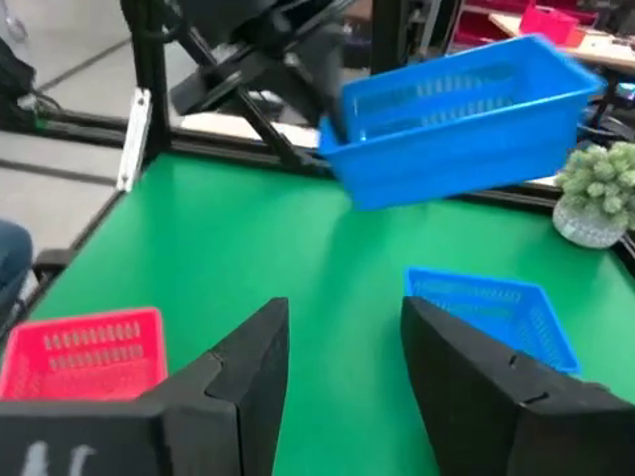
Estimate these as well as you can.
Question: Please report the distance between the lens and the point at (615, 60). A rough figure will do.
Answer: 206 centimeters.

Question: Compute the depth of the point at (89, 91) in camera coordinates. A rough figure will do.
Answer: 294 centimeters.

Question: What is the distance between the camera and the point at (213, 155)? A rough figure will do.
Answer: 68 centimeters.

